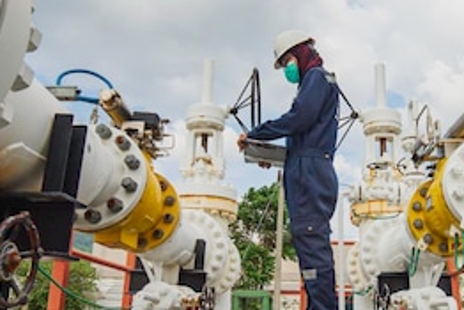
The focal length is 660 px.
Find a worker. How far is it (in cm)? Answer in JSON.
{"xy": [307, 186], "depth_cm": 361.7}
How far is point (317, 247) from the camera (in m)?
3.573
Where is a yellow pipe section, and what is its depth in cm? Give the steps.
Position in the image: (146, 217)
Endpoints: (117, 248), (172, 185)
Span in the image = √((172 - 117)² + (248 - 185)²) = 84 px
Physical span ≈ 47.9 cm
Depth = focal length · physical span / span in the image = 660 · 47.9 / 84 = 376.4 cm
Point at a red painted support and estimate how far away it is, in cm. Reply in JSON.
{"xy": [57, 293], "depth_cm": 473.0}
